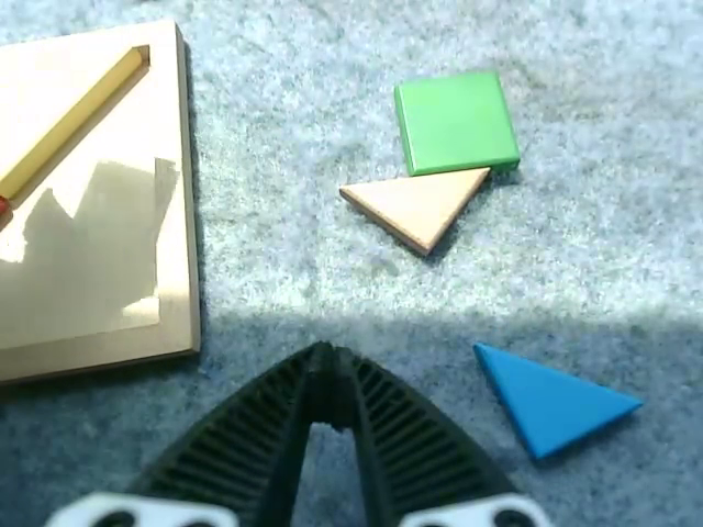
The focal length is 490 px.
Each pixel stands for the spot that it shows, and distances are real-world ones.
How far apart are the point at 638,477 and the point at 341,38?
173mm

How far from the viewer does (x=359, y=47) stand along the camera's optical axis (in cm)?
18.4

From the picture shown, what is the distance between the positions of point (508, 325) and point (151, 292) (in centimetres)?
11.1

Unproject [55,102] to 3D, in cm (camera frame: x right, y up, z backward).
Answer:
(-10.7, 5.6, -17.3)

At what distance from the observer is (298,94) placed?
17.9cm

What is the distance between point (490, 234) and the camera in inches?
6.32

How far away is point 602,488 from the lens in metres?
0.14

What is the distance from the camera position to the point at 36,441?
0.15 meters

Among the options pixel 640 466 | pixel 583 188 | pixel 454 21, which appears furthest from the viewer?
pixel 454 21

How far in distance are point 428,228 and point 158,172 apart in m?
0.09

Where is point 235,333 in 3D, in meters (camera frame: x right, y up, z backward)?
(-0.040, -0.022, -0.154)

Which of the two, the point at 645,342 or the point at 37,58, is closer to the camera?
the point at 645,342

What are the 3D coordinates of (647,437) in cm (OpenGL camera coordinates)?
(8.1, -5.0, -14.2)

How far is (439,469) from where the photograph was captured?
0.09m

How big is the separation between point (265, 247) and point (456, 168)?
0.219ft

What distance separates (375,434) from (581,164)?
121 mm

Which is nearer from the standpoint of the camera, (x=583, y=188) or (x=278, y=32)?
(x=583, y=188)

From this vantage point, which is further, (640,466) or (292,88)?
(292,88)

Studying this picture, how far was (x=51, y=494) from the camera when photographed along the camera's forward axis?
142 millimetres

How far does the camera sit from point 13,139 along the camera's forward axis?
17.0 cm

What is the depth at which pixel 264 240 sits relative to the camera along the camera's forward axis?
16.3cm

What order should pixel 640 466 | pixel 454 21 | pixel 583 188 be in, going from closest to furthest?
pixel 640 466 → pixel 583 188 → pixel 454 21

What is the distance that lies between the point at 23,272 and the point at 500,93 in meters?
0.17
